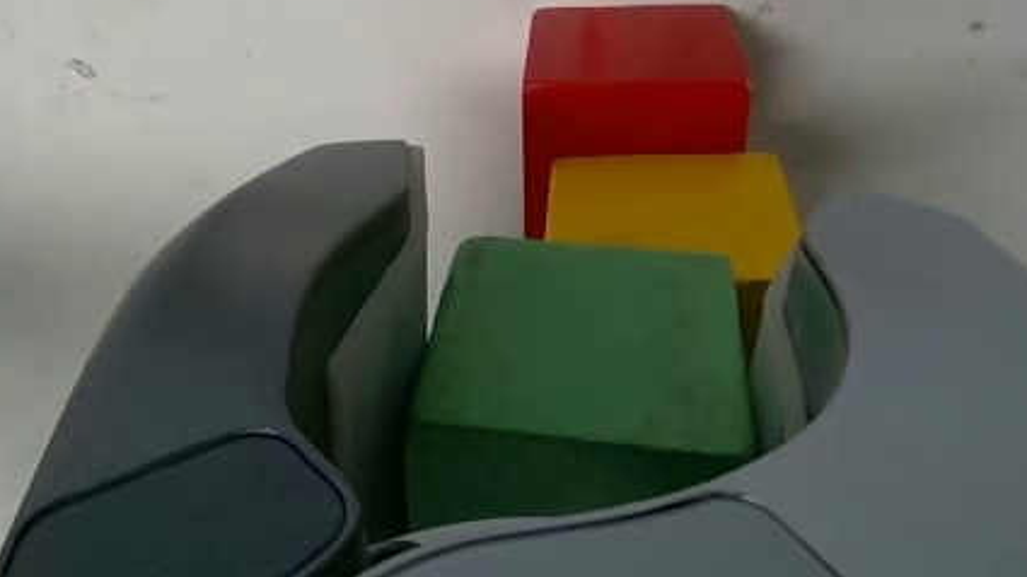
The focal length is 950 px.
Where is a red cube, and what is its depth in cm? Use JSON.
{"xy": [646, 78], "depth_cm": 16.7}
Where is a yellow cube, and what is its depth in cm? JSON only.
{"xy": [721, 204], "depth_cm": 15.8}
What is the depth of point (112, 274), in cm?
26.2
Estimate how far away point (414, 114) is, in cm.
22.0
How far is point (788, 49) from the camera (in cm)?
19.8
